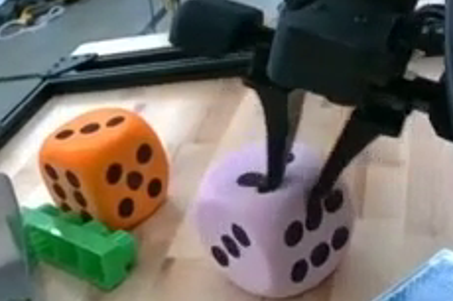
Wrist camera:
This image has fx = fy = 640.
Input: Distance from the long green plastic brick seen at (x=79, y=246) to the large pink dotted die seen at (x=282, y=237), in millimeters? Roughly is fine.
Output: 165 mm
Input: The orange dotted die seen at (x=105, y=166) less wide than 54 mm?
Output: no
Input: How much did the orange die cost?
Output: I can't tell the orange die's price from a photo.
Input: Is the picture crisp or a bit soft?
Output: A bit soft and low-resolution.
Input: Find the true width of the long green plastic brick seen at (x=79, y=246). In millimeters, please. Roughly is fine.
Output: 41 mm
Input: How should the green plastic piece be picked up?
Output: Grip it gently by its long sides.
